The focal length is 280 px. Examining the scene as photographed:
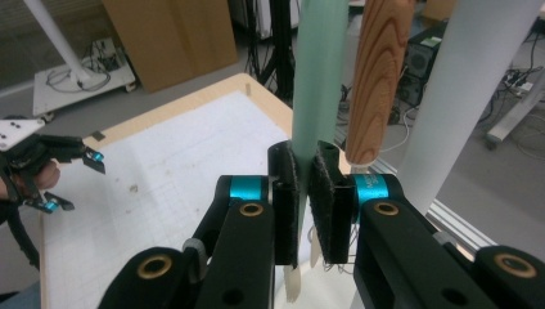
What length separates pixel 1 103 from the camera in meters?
2.081

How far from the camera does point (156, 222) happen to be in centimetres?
50.6

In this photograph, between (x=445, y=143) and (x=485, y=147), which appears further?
(x=485, y=147)

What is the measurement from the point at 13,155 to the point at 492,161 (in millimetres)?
1678

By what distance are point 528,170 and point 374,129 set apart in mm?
1568

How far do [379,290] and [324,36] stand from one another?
68 mm

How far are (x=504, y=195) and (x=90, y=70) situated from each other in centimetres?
265.2

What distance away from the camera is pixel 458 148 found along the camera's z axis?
0.102m

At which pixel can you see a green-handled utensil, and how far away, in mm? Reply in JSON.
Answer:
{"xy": [320, 77], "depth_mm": 83}

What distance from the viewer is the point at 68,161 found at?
0.451m

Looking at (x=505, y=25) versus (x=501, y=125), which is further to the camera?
(x=501, y=125)

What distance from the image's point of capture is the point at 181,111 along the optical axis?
74.8 centimetres

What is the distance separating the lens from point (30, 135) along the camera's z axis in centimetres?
41.0

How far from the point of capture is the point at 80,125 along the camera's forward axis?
1775 mm

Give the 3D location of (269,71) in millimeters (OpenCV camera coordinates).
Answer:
(-22, -469, 1595)

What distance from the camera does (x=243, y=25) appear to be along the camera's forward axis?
7.670 ft

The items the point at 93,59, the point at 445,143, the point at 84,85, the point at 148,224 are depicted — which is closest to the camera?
the point at 445,143

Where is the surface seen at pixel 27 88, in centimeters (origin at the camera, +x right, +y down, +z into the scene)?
(-195.1, -52.0, 220.5)
